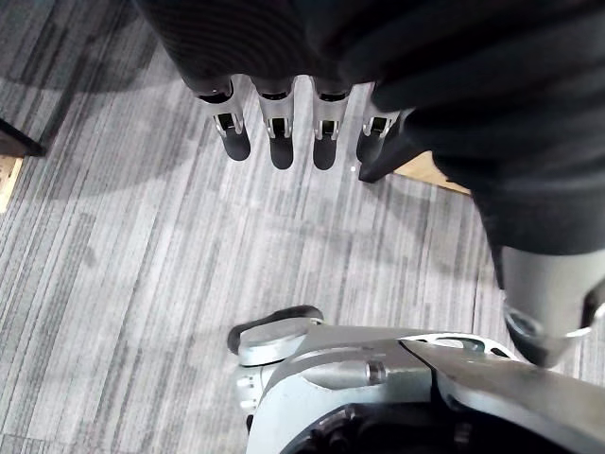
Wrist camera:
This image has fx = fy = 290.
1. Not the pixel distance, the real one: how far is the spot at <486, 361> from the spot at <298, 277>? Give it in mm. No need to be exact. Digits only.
495
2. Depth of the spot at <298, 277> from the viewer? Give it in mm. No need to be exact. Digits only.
599
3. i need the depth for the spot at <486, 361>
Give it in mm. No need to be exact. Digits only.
115
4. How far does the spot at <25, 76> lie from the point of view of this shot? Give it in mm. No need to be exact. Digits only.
534
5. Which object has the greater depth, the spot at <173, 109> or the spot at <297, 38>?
spot at <173, 109>
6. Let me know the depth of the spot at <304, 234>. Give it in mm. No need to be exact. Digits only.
612
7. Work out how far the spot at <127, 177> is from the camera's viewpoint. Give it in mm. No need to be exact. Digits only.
556
